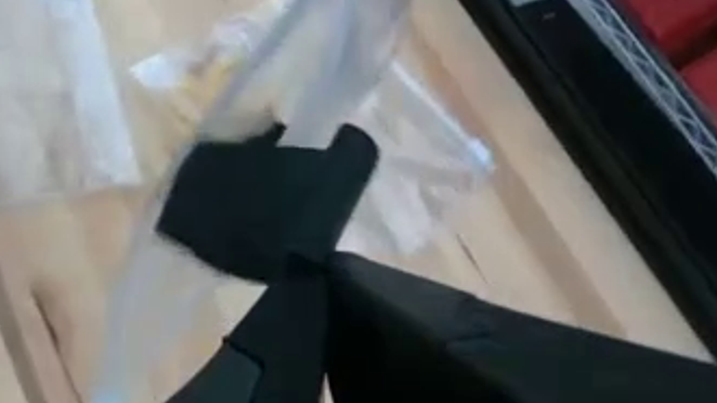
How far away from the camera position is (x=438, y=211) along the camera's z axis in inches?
15.56

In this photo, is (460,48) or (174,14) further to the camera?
(460,48)

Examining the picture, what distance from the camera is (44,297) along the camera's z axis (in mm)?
269

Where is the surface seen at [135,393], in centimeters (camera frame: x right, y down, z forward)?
(-8.7, 7.5, 26.8)

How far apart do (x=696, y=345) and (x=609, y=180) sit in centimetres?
10.7

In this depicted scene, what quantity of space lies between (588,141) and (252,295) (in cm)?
26.0

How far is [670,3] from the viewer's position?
1249 mm

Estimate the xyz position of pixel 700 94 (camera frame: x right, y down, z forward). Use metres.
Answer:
(0.553, -0.179, 1.237)

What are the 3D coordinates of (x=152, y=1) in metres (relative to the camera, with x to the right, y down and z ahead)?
(-0.112, -0.109, 0.366)

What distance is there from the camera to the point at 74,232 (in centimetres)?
28.7

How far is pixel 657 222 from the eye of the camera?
1.516 ft

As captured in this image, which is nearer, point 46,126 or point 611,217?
point 46,126

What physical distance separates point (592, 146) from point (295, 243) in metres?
0.386

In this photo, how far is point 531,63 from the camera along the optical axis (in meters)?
0.483

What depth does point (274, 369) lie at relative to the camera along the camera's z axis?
7.0 centimetres

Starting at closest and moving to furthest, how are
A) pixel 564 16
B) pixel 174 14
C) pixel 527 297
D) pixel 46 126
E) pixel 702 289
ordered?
pixel 46 126 < pixel 174 14 < pixel 527 297 < pixel 702 289 < pixel 564 16

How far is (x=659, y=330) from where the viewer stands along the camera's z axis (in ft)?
1.436

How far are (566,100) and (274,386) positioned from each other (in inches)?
17.32

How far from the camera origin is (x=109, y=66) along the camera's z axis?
333mm

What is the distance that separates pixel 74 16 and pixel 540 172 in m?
0.290

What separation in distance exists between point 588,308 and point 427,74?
0.164 metres

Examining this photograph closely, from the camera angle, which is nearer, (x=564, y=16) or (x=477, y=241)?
(x=477, y=241)

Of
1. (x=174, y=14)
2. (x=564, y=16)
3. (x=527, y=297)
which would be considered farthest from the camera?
(x=564, y=16)
